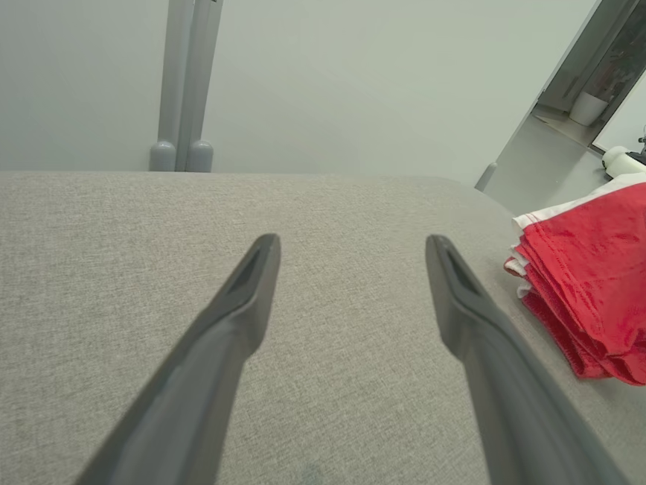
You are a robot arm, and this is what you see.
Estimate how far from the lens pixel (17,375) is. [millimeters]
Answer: 157 mm.
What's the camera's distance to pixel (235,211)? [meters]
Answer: 0.302 m.
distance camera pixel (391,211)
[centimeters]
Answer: 39.7 cm.
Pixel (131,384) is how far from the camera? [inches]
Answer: 6.7 in.
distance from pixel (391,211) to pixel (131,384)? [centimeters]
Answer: 29.7 cm.
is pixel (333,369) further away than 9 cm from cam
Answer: Yes.
